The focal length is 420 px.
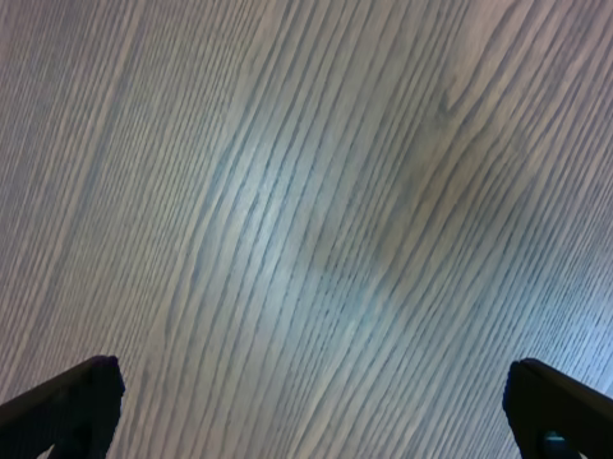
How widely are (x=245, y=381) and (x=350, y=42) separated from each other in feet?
0.782

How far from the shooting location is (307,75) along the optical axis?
0.267 m

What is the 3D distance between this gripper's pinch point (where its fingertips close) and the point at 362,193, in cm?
18.7

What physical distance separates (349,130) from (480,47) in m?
0.095

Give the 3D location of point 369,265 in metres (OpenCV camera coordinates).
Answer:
(0.042, 0.024, 0.272)

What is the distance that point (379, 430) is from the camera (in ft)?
0.924

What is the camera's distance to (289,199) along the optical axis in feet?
0.903

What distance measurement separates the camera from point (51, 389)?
7.4cm

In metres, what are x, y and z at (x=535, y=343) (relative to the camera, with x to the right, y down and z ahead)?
(0.148, 0.074, 0.263)

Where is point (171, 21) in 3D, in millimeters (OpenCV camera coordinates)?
(-89, -139, 275)

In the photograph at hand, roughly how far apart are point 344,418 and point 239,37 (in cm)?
26.6

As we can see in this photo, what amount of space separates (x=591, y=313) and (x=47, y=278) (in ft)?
1.221

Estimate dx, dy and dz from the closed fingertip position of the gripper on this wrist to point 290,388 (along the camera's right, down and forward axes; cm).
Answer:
(-1.2, 7.6, 19.2)

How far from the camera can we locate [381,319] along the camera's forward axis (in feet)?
0.901

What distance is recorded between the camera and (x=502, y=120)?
0.834 ft

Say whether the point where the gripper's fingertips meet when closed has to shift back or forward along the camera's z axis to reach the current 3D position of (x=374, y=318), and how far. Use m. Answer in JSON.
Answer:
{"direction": "forward", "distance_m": 0.180}

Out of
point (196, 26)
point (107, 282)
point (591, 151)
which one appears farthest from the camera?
point (107, 282)

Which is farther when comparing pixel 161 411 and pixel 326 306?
pixel 161 411

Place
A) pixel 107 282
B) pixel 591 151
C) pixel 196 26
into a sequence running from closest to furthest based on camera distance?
pixel 591 151
pixel 196 26
pixel 107 282

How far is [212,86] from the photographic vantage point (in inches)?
10.83

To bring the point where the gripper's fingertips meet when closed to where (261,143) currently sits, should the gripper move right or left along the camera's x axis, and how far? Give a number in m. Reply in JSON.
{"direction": "left", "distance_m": 0.031}

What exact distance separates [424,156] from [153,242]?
0.192 metres

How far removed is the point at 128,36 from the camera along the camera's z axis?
0.280 meters

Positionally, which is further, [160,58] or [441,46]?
[160,58]

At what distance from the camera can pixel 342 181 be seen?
10.62 inches

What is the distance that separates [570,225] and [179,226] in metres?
0.254
